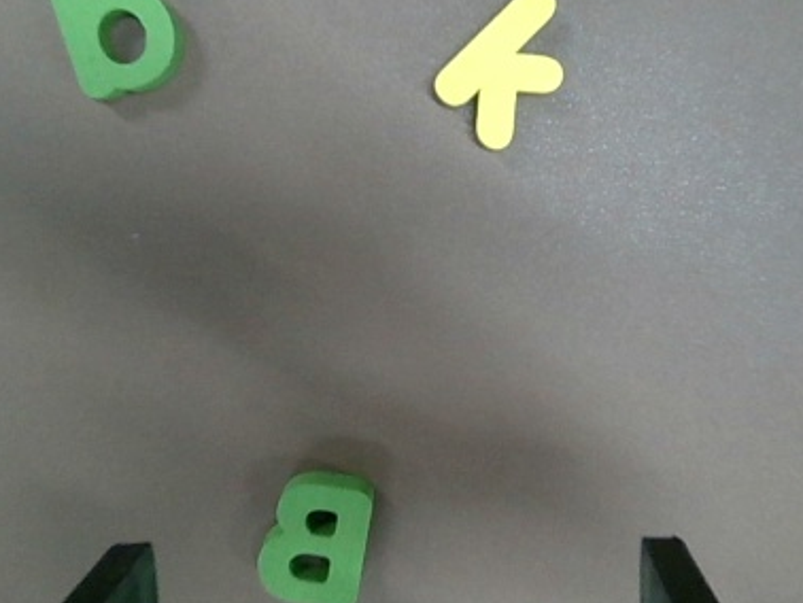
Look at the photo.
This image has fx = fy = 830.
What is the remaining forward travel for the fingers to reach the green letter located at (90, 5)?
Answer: 3 cm
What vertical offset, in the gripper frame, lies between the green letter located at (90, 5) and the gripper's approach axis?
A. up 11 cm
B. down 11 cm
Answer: A
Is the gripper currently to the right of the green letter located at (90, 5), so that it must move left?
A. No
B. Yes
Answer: B
